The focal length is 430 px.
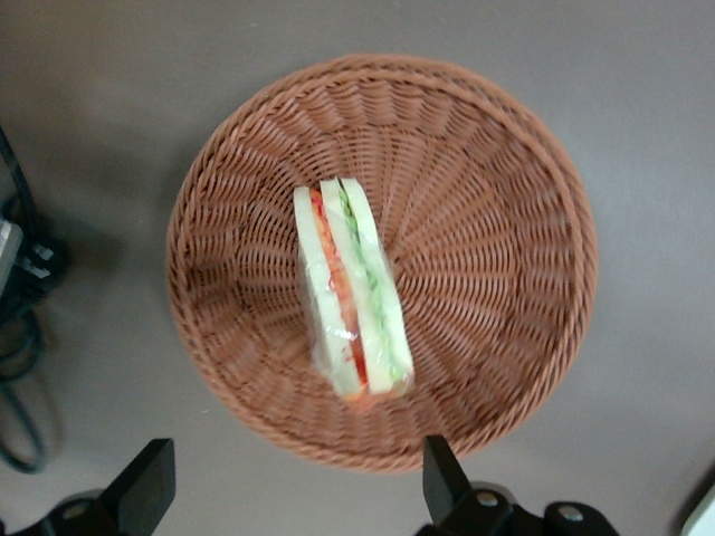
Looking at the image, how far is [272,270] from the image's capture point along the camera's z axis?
340 mm

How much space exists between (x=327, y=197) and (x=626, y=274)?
0.805 feet

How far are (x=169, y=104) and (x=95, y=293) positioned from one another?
0.170 m

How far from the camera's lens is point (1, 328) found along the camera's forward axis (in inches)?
14.50

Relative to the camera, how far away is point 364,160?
320mm

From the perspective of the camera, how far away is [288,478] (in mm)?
400

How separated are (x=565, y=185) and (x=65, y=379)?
1.432ft

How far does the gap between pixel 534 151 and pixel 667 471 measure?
32.3 centimetres

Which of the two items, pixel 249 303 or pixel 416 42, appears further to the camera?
pixel 249 303

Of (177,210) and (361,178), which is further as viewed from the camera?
(361,178)

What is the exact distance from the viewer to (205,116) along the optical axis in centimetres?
32.9

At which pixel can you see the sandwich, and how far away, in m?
(349, 288), 0.262 m

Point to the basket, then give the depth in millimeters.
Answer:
(380, 262), 275 millimeters

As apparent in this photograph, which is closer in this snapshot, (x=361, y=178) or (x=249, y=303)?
(x=361, y=178)

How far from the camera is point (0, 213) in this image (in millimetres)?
335

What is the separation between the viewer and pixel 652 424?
1.227ft

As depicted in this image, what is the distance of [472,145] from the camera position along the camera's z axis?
1.001 ft

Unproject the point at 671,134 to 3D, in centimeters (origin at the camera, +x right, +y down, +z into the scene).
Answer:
(23.1, -10.3, 31.9)

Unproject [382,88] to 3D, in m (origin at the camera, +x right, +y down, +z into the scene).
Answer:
(0.014, -0.119, 0.278)
